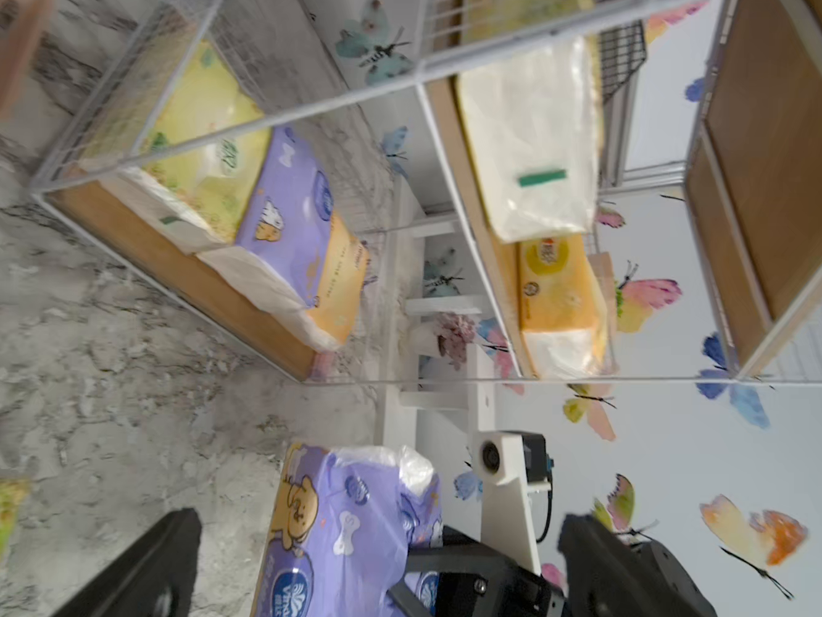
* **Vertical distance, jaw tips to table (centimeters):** 24.0
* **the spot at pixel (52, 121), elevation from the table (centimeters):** 0.0
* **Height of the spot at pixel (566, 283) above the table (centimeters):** 28.3
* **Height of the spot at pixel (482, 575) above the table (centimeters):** 23.0
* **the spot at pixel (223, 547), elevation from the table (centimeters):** 0.0
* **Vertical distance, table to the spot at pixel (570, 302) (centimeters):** 28.5
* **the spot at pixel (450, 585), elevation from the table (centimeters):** 21.1
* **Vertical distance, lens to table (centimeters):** 28.2
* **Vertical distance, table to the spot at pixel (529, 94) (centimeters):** 27.4
